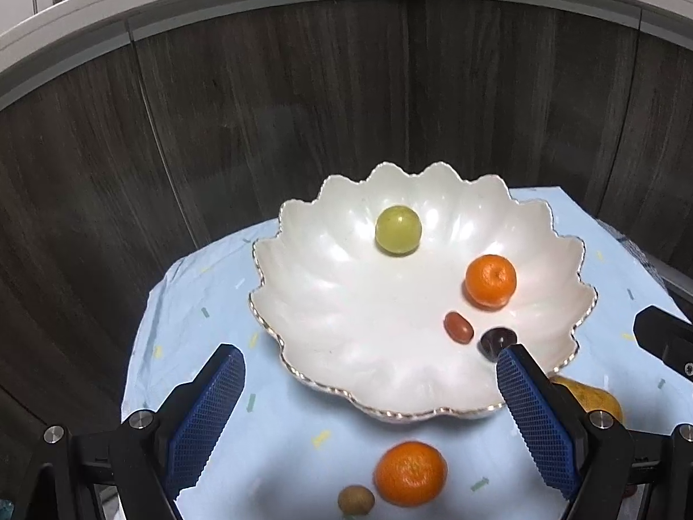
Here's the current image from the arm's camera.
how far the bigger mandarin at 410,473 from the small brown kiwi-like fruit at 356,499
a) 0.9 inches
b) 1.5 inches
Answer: b
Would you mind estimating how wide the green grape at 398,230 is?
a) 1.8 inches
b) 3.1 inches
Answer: a
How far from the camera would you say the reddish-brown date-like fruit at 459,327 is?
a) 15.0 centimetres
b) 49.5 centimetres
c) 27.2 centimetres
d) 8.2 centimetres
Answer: c
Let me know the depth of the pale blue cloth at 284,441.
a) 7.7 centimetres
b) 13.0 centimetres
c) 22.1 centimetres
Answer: c
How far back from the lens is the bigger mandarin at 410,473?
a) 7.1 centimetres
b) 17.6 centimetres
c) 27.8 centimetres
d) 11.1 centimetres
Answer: b
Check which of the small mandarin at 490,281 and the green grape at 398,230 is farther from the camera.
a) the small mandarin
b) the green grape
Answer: b
